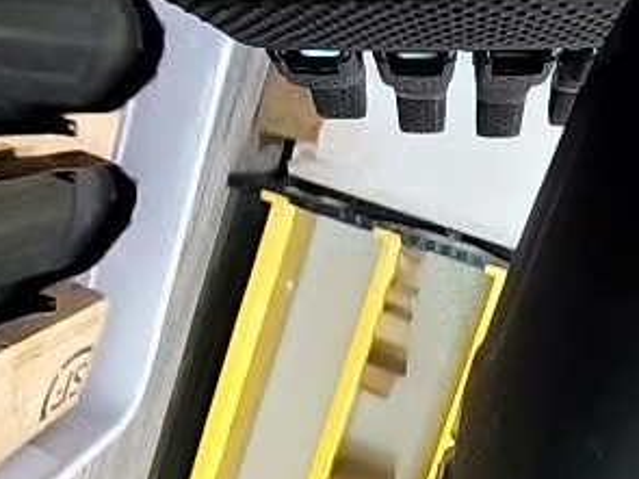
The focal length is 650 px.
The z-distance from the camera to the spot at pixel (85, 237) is 0.719 metres.
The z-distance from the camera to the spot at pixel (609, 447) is 0.067 metres.
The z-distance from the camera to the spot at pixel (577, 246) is 0.062 metres.
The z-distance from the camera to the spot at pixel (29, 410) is 0.735 metres.
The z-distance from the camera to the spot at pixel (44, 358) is 0.714 metres.
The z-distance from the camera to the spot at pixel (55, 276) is 0.703 metres.
